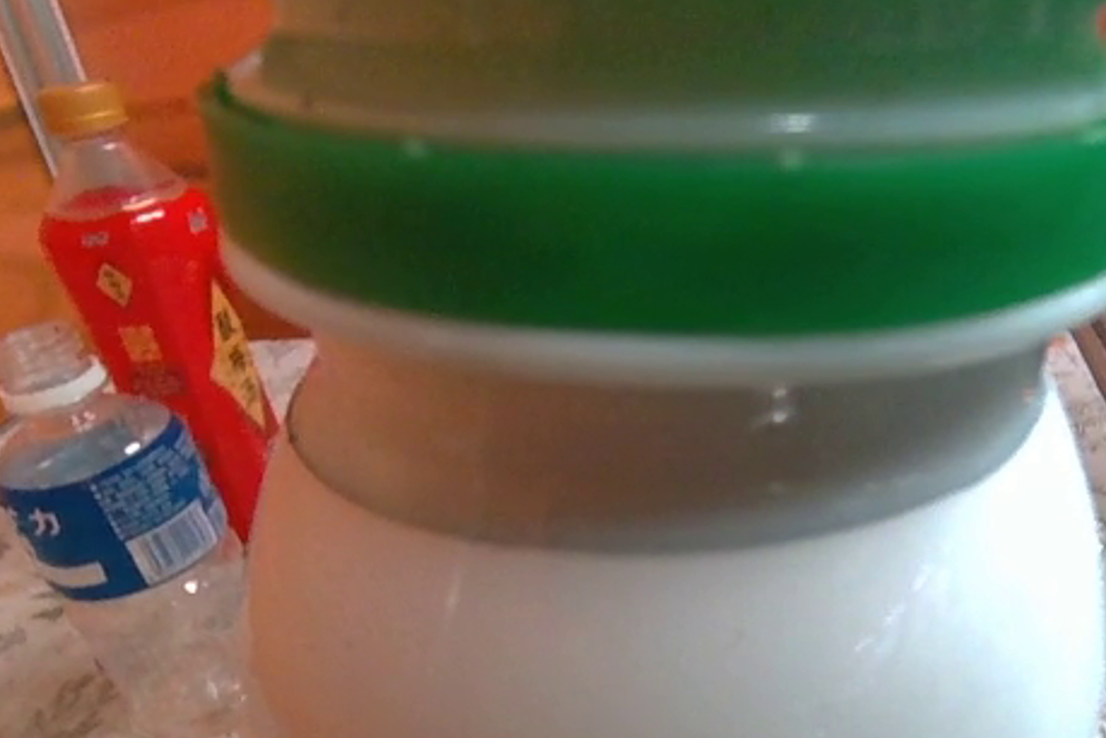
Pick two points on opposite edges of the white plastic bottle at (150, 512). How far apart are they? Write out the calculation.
Actual size ≈ 6.3 cm
Endpoints: (43, 577), (208, 477)
Size in pixels = √((208 − 43)² + (577 − 477)²) = 193 px
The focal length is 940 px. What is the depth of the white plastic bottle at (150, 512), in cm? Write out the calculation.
Distance from the camera = focal length × actual size ÷ size in pixels = 940 × 6.3 ÷ 193 = 30.7 cm
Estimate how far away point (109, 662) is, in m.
0.347
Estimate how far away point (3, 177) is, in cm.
69.3
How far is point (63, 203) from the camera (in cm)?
38.7
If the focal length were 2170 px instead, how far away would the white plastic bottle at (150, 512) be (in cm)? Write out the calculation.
Distance from the camera = focal length × actual size ÷ size in pixels = 2170 × 6.3 ÷ 193 = 70.8 cm
